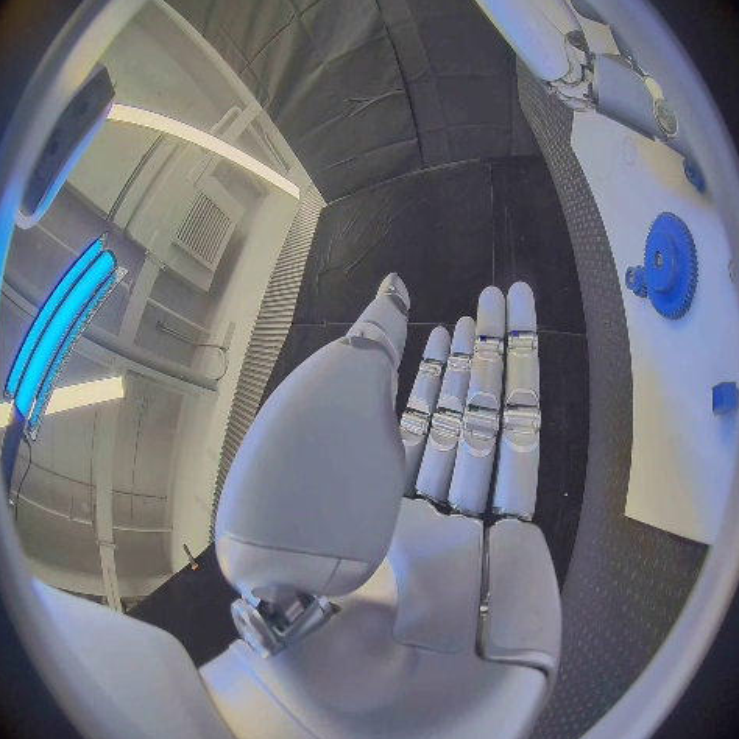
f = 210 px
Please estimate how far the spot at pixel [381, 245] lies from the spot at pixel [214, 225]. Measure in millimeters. 1804mm
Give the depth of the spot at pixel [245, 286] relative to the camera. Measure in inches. 65.4in
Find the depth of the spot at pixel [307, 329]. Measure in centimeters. 108.7cm
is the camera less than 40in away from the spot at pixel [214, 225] no
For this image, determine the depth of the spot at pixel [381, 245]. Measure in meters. 0.960m
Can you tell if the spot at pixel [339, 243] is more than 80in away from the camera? no
